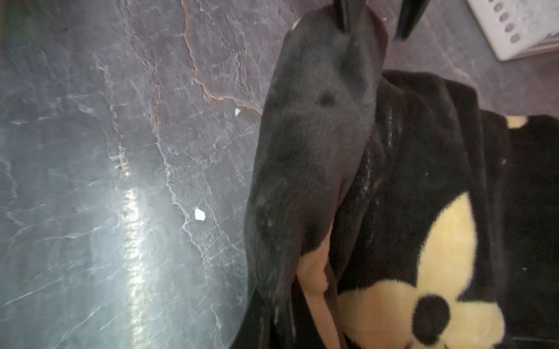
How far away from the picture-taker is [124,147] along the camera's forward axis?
13.6 cm

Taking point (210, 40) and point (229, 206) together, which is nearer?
point (229, 206)

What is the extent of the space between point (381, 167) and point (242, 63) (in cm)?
13.9

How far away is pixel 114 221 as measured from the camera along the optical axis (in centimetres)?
12.5

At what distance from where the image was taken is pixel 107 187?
128 mm

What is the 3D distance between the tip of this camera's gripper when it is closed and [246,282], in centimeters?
4.9

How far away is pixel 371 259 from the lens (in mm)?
128

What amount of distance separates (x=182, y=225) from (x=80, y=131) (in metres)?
0.09

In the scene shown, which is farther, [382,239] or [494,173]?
[494,173]

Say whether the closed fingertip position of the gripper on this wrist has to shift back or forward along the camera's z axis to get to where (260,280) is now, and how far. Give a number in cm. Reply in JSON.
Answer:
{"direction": "back", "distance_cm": 2.2}

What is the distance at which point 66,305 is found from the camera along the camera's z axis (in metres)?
0.11

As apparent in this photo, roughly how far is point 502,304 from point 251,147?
0.22m

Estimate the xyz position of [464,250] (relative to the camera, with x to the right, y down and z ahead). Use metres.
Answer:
(0.133, 0.052, 0.138)

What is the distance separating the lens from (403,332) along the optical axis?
12.4cm

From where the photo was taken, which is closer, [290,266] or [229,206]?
[290,266]

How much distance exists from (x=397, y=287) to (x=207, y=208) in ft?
0.45

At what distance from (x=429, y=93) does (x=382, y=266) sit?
13.3cm

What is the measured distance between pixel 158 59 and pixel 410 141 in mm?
205

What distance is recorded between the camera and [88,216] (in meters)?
0.12

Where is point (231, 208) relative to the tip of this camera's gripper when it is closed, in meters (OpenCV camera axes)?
(-0.033, -0.026, 0.048)

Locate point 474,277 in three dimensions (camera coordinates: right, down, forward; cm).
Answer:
(13.8, 6.8, 13.6)

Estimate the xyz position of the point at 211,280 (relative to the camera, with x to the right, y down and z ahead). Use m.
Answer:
(-0.043, 0.067, 0.131)

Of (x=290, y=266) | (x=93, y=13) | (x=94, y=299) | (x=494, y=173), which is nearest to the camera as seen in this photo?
(x=290, y=266)

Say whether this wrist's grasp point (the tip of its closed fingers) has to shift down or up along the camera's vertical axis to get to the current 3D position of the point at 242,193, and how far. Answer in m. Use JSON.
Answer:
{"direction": "up", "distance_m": 0.036}

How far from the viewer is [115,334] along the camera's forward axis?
11.3 centimetres

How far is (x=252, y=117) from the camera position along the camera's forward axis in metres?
0.16

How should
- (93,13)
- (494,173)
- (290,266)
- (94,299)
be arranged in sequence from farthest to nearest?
1. (494,173)
2. (93,13)
3. (94,299)
4. (290,266)
